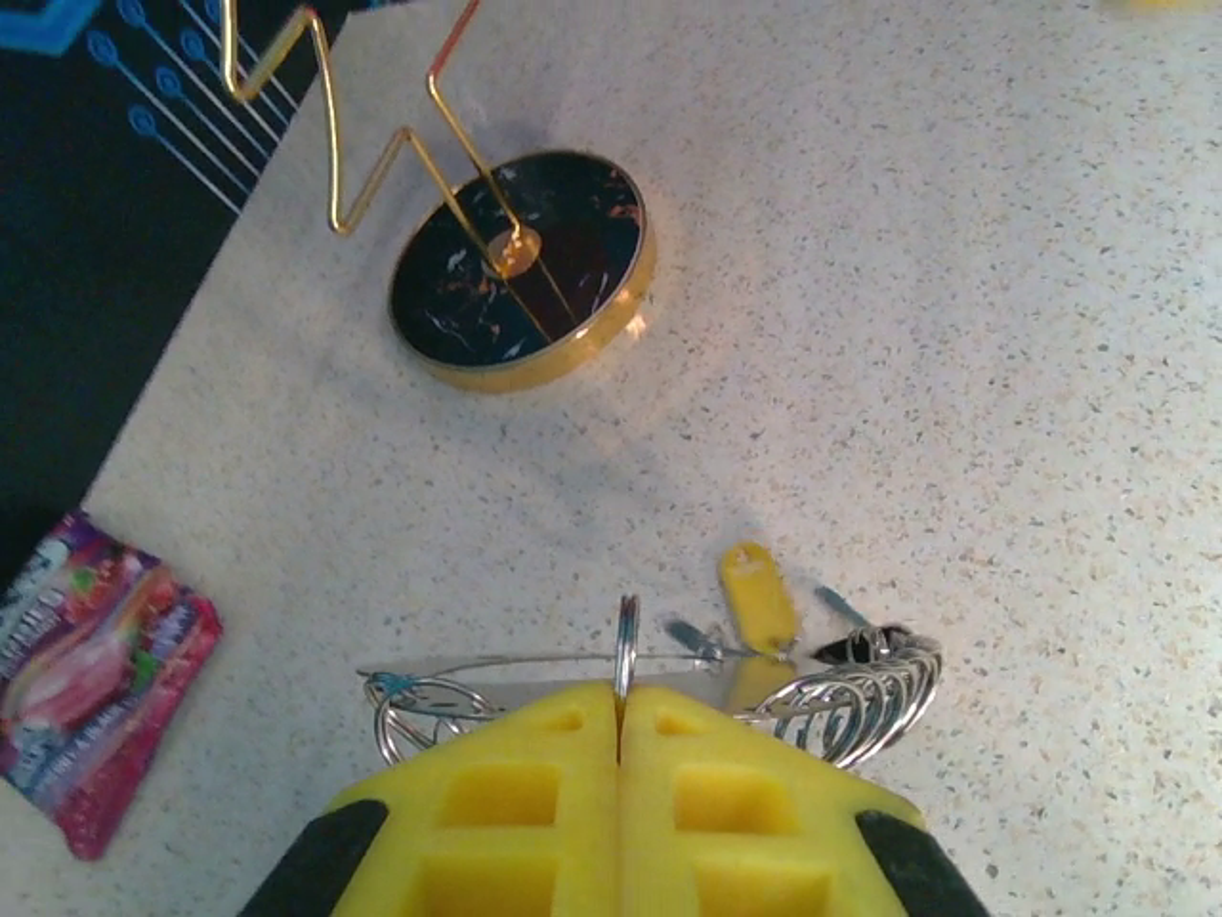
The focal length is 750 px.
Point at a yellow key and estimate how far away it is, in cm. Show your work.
Location: (760, 606)
Edges: (739, 545), (779, 653)
Apparent size = sqrt((779 - 739)^2 + (653 - 545)^2) = 115 px
Physical size: about 4.6 cm
Distance from the camera = focal length * physical size / apparent size = 750 * 4.6 / 115 = 30.0 cm
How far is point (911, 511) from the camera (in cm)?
29.5
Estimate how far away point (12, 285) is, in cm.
42.3
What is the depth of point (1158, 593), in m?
0.255
